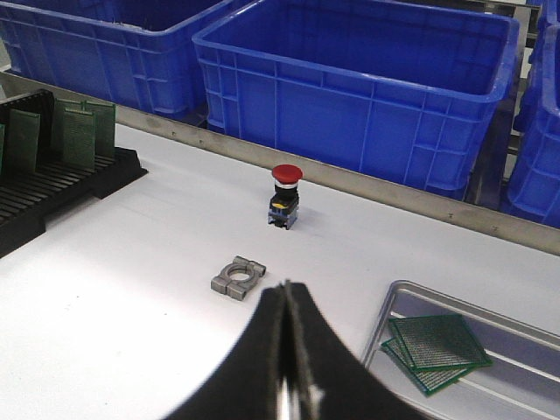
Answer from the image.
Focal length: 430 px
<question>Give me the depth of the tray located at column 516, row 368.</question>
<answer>15.3 in</answer>
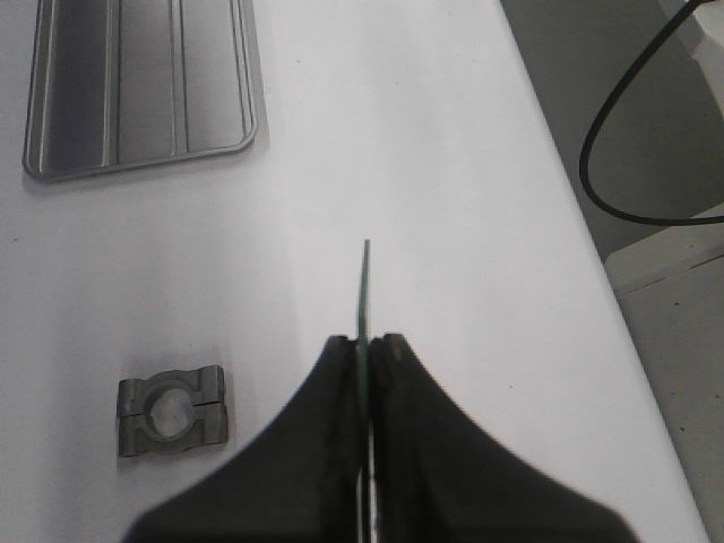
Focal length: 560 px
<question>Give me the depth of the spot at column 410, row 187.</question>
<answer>13.3 in</answer>
